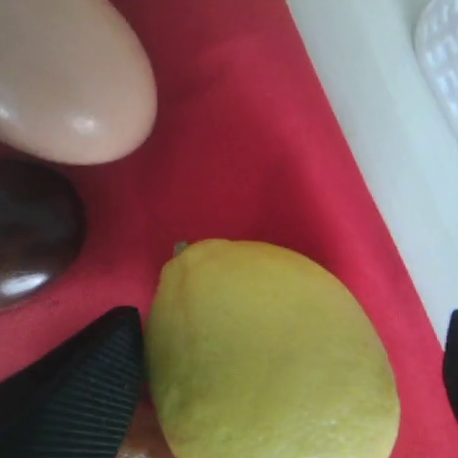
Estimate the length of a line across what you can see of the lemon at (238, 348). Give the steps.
Actual span ~ 5.7 cm
Opposite edges: (145, 348), (383, 348)
Apparent span = 383 - 145 = 238 px
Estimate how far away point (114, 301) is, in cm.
14.0
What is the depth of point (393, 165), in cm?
15.4
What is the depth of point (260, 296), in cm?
10.5
